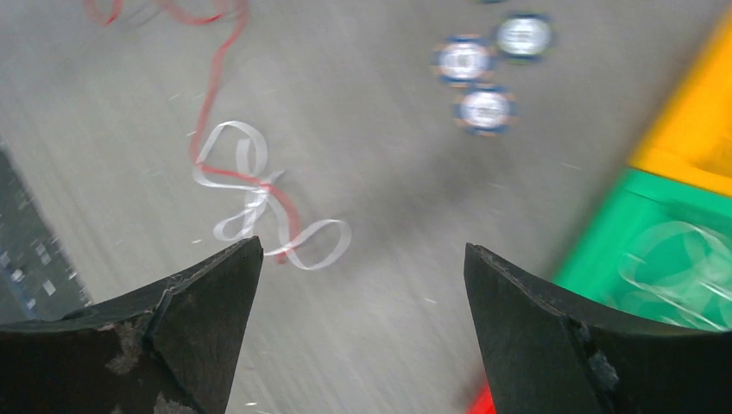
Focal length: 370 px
Question: Give me the fingertip distance to the yellow bin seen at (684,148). I need it in cm. A rough figure will do. Just the number.
Answer: 23

